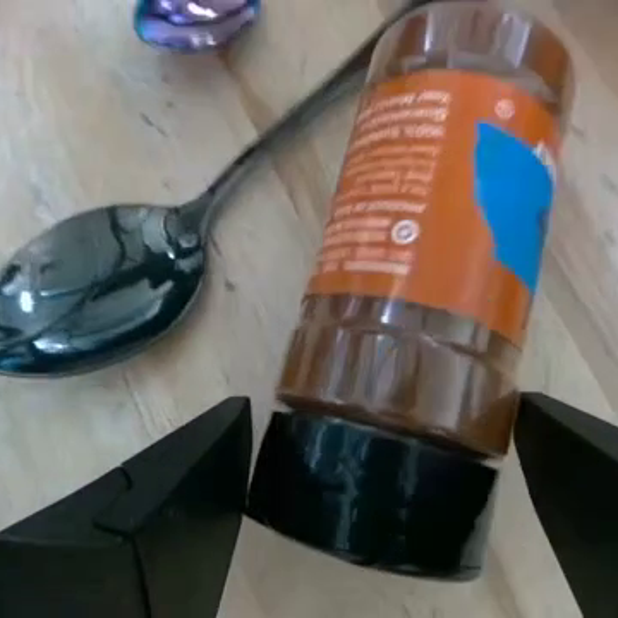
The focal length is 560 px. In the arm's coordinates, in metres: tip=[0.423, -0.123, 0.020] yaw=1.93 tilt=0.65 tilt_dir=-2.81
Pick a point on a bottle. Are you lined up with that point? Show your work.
Bottle: pixel (426, 273)
Going straight down, the gripper lands at: (378, 411)
Error right in the image ≈ 0.006 m
Error up in the image ≈ 0.018 m
Image right, in the arm's axes = (cos(yaw), sin(yaw)) = (cos(1.93), sin(1.93)) = (-0.352, 0.936)
Image up, in the arm's axes = (-sin(yaw), cos(yaw)) = (-0.936, -0.352)
Move = error right * image right + error up * image up = 0.006 * (-0.352, 0.936) + 0.018 * (-0.936, -0.352) = (-0.019, -0.001) m
Target = tip + move = (0.423, -0.123) + (-0.019, -0.001) = (0.404, -0.124) m
Length of the move = sqrt((-0.019)^2 + (-0.001)^2) = 0.019 m
Lined up (within 0.02 m)? 0.019 < 0.02, so yes
